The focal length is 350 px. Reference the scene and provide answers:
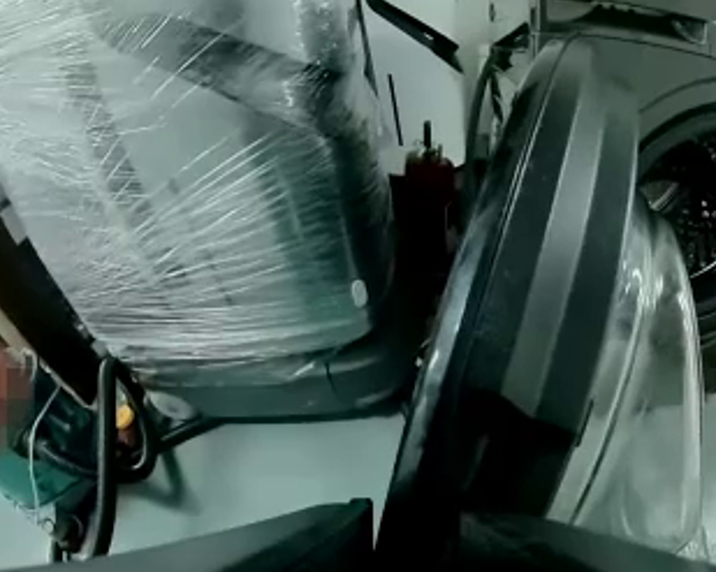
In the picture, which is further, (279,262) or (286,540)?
(279,262)

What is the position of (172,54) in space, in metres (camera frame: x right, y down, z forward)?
(-0.237, -0.292, 0.394)

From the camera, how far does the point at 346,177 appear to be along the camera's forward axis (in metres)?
0.539

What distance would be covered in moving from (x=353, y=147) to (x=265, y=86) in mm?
161

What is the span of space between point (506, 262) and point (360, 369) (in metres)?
0.629

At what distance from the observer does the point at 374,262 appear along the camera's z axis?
650 mm

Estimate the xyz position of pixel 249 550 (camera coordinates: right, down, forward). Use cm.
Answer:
(-2.4, 5.2, 5.8)

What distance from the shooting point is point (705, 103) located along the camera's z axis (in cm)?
28.5

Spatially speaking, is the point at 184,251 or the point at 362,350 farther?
the point at 362,350

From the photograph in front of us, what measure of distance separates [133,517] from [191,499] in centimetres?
16.8

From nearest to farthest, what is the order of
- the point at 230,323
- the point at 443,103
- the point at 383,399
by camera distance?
the point at 230,323
the point at 383,399
the point at 443,103

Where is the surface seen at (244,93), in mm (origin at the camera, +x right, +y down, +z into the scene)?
(-148, -246, 429)

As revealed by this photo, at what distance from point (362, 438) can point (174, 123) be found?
69.3 centimetres

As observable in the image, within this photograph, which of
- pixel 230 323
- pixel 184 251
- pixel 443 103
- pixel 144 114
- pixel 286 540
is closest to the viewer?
pixel 286 540

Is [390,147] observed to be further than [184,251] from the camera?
Yes

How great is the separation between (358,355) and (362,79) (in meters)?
0.520

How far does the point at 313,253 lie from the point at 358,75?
319 millimetres

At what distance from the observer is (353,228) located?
578mm

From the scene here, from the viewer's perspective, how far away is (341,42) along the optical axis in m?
0.498

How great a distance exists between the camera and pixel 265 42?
16.41 inches

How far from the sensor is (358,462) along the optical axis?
71.4 cm

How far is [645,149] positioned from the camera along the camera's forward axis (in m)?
0.347

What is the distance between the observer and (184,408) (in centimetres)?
82.8
